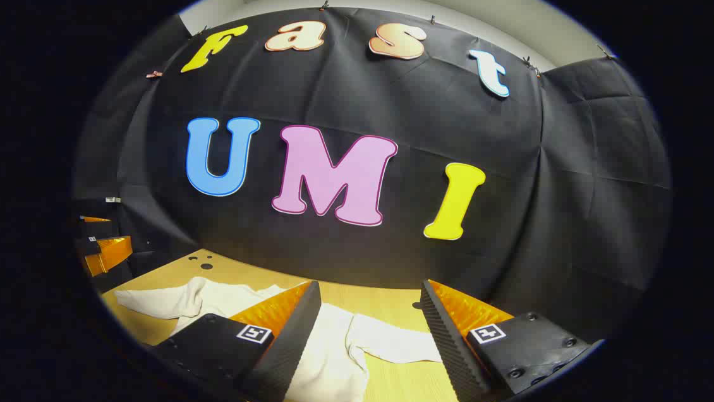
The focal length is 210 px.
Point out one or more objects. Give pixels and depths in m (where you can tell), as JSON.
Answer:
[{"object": "sleeve", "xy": [395, 347], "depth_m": 0.405}, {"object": "garment", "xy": [328, 369]}, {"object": "bench", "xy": [382, 303], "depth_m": 0.656}]

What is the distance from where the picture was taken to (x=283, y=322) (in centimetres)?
8.5

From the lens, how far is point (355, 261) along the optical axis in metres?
0.722

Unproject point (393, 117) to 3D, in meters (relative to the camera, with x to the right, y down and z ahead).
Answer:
(0.113, -0.300, 0.588)

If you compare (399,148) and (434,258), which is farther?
(434,258)

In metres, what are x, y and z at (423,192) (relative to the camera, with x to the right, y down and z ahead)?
(0.218, -0.031, 0.644)

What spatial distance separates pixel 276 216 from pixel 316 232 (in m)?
0.153

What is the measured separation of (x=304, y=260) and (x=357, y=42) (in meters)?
0.950

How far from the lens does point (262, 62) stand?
20.65 inches

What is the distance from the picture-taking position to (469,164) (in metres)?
0.623

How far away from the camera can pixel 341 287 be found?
747 millimetres

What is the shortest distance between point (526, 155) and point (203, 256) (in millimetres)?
1527

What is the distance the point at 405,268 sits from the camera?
73.6 centimetres

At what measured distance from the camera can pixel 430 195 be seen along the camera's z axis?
64.8 cm

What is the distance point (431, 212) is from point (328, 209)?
34.8 centimetres

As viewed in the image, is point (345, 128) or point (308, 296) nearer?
point (308, 296)

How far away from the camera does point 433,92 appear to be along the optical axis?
573 millimetres

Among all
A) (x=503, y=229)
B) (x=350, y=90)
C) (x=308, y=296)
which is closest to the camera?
(x=308, y=296)
